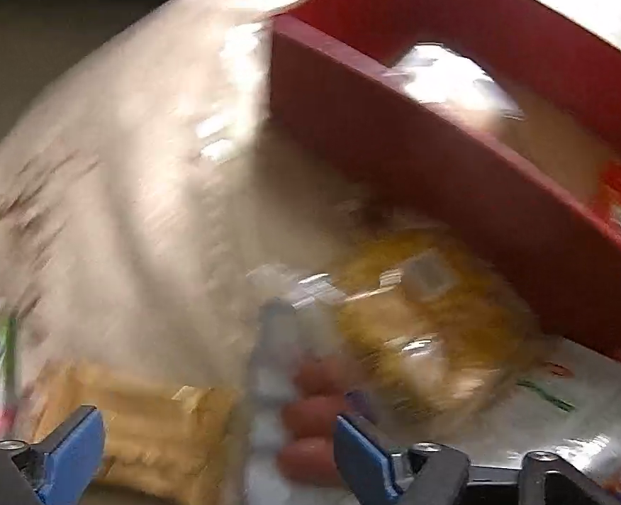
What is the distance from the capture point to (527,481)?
7.9cm

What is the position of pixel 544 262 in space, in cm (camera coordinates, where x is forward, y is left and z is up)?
(20.6, -9.8, -0.2)

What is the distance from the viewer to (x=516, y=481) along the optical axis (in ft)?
0.272

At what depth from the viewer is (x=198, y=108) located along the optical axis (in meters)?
0.281

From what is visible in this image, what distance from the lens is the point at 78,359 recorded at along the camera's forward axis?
0.642 feet

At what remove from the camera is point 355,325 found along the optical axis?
0.579 feet

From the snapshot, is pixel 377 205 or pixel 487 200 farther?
pixel 377 205

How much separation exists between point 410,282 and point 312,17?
0.139 metres

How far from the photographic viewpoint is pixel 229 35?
12.71 inches

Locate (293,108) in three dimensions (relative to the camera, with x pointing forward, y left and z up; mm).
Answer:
(246, 7, 69)

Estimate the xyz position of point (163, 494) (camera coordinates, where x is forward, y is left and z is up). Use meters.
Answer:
(0.165, 0.049, -0.084)

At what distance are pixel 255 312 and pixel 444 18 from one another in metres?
0.247

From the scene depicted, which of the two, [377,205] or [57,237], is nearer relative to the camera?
[57,237]

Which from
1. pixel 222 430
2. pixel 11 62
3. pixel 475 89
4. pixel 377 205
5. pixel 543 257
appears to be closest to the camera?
pixel 222 430

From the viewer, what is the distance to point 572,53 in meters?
0.293

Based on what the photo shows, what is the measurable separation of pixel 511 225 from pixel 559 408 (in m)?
0.075

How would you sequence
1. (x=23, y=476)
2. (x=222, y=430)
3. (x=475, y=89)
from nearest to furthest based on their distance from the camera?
1. (x=23, y=476)
2. (x=222, y=430)
3. (x=475, y=89)

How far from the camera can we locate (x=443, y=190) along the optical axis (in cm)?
22.1

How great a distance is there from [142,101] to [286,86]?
9.2 cm

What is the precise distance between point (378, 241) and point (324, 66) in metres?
0.078

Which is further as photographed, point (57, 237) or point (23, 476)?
point (57, 237)

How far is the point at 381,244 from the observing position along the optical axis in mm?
213

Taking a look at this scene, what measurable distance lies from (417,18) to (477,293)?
21.9 centimetres
